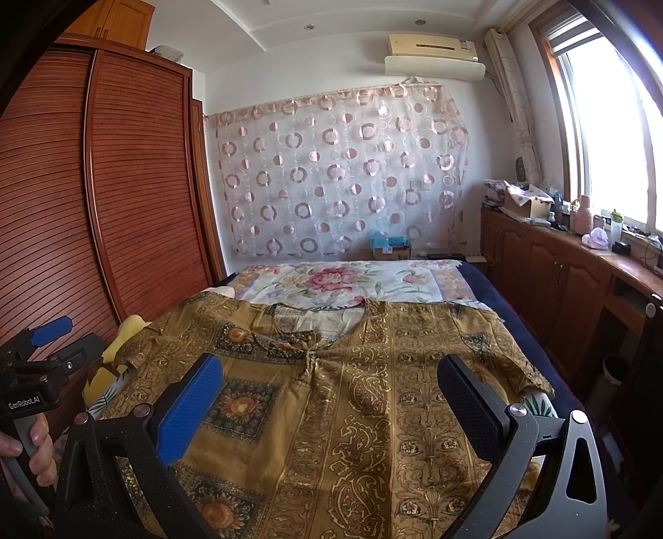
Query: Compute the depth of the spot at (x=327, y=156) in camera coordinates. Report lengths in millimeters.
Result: roughly 1816 mm
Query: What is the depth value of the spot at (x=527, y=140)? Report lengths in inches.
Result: roughly 50.1 in
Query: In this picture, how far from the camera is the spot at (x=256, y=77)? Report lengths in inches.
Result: roughly 64.9 in
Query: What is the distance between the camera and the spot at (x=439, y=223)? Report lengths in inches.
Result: roughly 72.3 in
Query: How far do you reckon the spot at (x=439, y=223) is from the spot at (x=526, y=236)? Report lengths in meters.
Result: roughly 0.744 m
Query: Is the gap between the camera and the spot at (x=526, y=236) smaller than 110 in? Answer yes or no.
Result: yes
